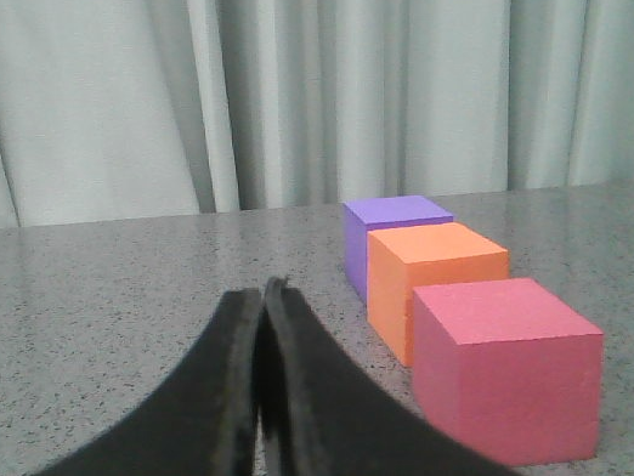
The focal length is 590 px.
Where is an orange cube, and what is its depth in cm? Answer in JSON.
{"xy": [413, 256], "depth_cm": 32.3}
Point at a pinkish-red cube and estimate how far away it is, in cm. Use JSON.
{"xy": [508, 368], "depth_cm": 23.9}
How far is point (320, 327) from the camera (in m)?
0.100
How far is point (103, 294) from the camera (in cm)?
45.6
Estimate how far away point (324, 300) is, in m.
0.419
